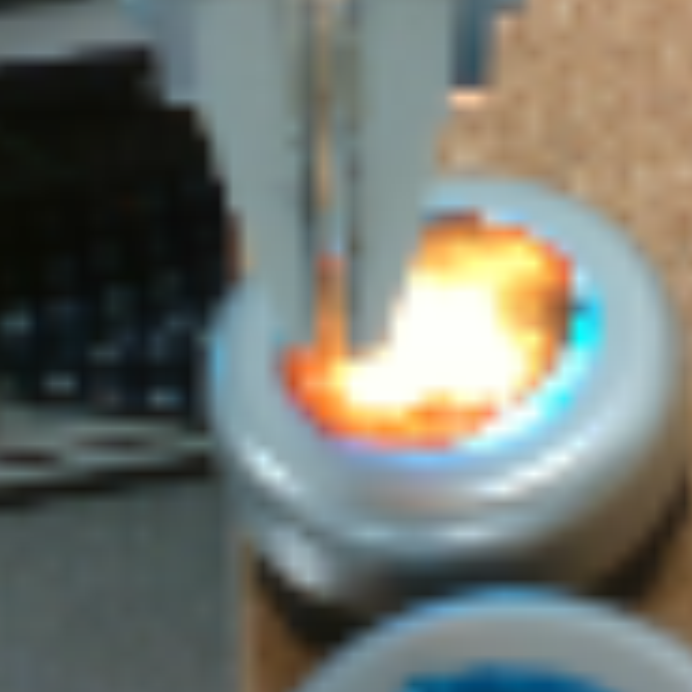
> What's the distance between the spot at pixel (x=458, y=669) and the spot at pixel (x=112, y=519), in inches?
64.2
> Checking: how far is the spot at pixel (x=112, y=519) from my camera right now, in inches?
70.4
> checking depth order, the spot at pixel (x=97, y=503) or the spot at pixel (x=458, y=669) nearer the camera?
spot at pixel (x=458, y=669)
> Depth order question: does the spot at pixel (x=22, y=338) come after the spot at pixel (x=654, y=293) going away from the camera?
yes
